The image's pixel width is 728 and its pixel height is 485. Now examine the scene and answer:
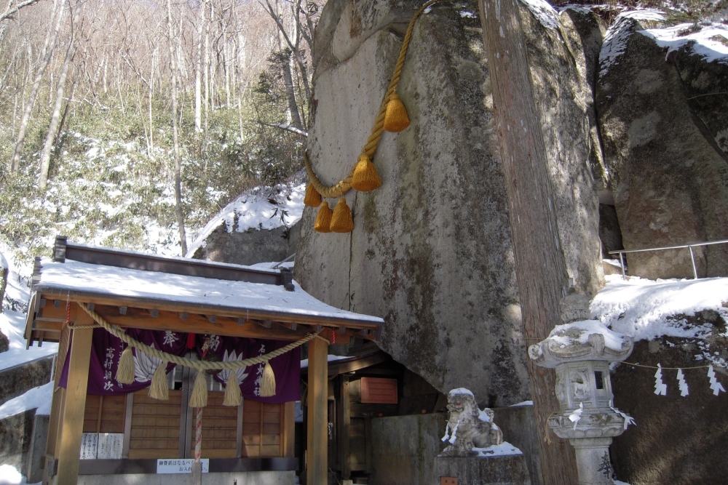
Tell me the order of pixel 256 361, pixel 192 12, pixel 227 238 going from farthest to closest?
pixel 192 12 → pixel 227 238 → pixel 256 361

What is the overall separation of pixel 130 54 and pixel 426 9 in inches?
987

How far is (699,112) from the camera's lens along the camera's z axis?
429 inches

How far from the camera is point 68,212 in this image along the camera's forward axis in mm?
22266

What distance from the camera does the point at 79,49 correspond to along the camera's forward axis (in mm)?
30188

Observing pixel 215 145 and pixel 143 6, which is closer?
pixel 215 145

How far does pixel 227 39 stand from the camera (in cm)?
3186

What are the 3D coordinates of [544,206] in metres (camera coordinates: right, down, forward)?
(2.03, -0.40, 6.57)

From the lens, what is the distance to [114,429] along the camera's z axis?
777 centimetres

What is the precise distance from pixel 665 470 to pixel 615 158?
6.61m

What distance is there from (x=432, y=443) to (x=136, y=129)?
865 inches

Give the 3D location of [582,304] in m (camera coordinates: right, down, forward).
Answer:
(2.02, 0.57, 5.42)

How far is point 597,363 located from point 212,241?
13.6 meters

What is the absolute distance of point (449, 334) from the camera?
9.33m

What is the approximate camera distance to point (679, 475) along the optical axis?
7.00 meters

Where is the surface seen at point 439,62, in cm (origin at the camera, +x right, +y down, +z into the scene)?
(137, -326, 1063)

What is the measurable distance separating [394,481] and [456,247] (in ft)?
13.0

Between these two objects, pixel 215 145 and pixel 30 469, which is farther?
pixel 215 145

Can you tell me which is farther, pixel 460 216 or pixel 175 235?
pixel 175 235

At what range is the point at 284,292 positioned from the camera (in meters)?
9.15

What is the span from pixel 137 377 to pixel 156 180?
1763 centimetres

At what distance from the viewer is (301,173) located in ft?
65.0

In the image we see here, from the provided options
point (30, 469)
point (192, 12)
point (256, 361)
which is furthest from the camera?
point (192, 12)
